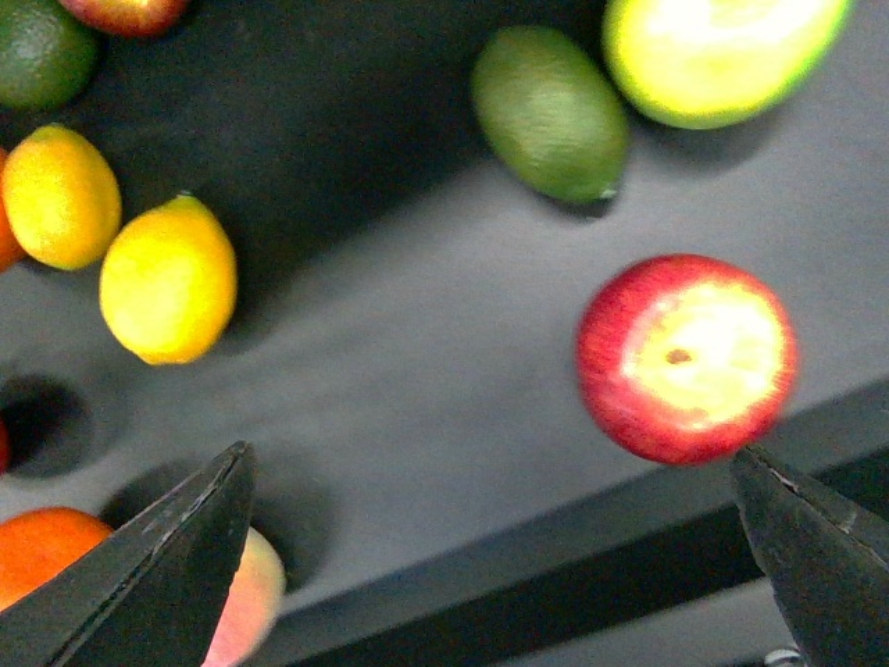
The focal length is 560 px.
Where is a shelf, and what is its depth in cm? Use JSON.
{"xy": [417, 346], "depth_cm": 29.1}
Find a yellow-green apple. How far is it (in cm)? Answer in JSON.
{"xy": [724, 42], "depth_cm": 18.5}
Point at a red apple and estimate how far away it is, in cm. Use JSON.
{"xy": [685, 357], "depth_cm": 19.0}
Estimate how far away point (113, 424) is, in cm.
35.9
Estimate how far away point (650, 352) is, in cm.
19.4
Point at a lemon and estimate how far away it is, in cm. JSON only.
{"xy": [168, 280], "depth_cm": 27.3}
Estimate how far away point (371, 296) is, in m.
0.298
